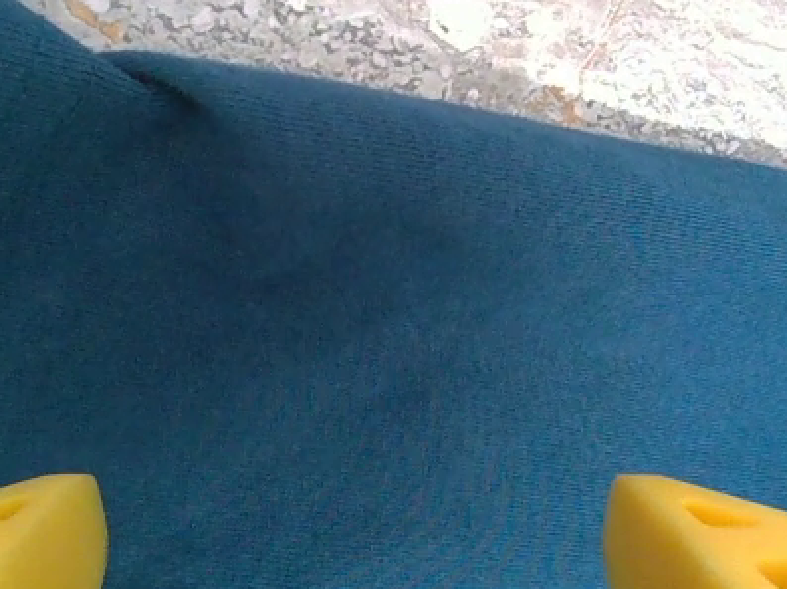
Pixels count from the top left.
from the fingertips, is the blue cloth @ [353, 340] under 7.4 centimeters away yes
